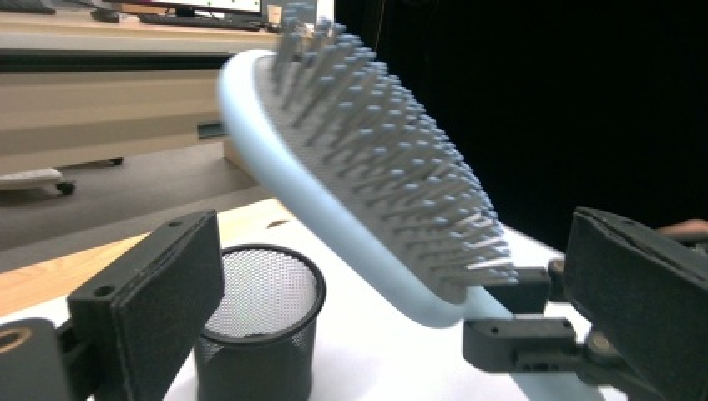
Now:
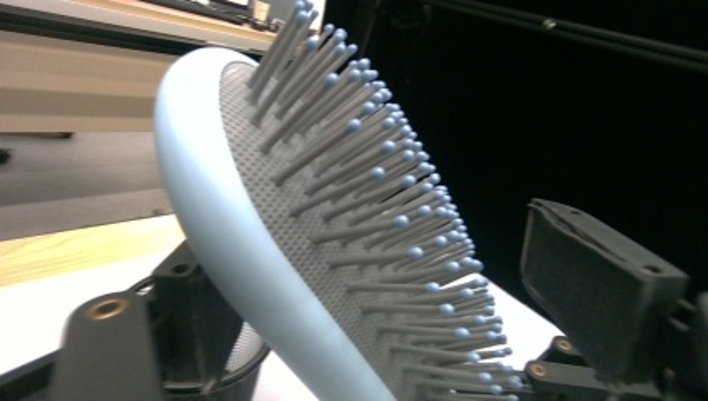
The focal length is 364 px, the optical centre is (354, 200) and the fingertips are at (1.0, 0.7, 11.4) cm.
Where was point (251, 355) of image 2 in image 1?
[307, 309]
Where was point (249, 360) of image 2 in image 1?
[306, 313]
